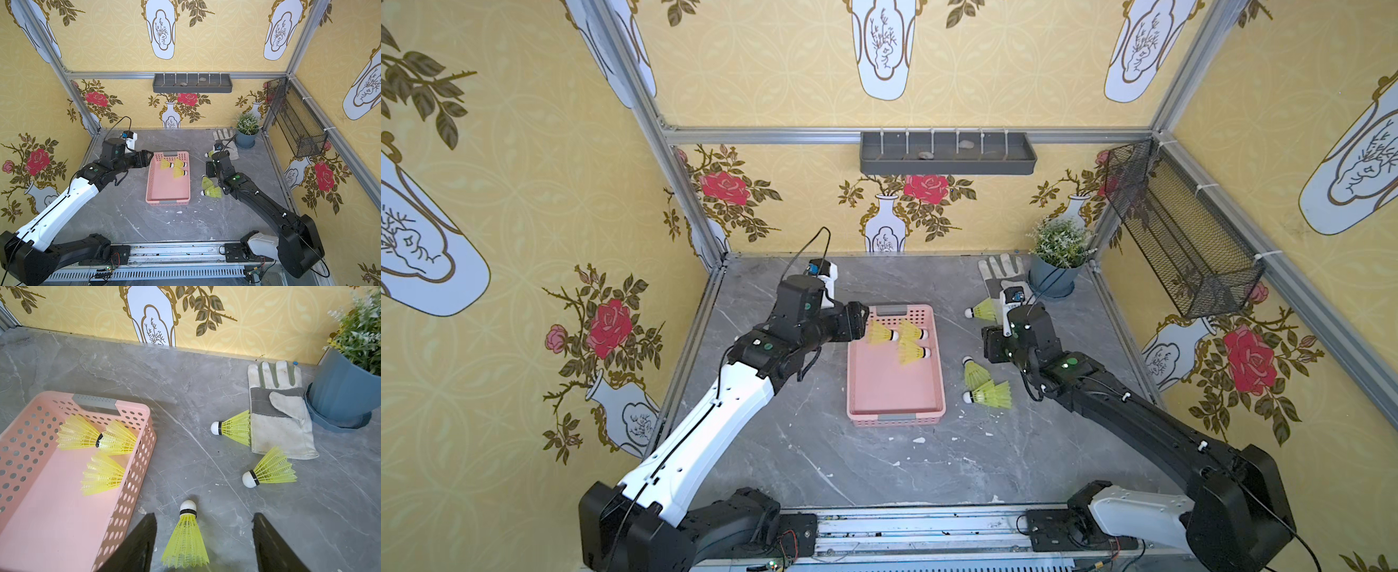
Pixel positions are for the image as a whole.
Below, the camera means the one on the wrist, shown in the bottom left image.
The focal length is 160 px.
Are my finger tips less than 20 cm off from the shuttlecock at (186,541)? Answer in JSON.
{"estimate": true}
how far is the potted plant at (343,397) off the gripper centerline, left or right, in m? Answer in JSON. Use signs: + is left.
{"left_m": -0.259}
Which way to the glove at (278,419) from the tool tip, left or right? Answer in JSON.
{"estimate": "right"}
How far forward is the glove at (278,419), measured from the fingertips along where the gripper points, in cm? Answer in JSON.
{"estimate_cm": 27.1}
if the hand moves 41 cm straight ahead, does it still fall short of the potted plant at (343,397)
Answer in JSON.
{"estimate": false}
